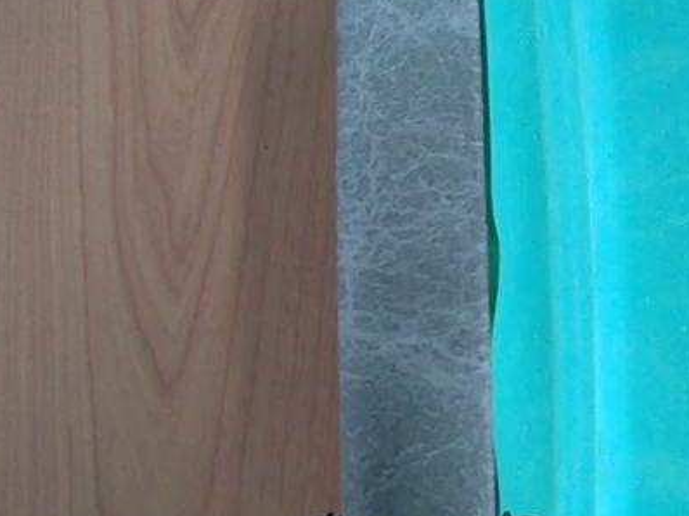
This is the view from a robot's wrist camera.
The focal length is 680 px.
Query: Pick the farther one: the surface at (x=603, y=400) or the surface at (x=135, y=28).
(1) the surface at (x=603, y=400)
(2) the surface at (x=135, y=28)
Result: (2) the surface at (x=135, y=28)
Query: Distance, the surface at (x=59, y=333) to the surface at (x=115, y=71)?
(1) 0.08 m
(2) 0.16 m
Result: (1) 0.08 m
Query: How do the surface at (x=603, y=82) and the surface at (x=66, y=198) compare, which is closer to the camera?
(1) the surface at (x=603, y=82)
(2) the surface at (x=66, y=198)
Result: (1) the surface at (x=603, y=82)
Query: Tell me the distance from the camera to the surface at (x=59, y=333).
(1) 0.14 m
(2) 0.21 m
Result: (2) 0.21 m
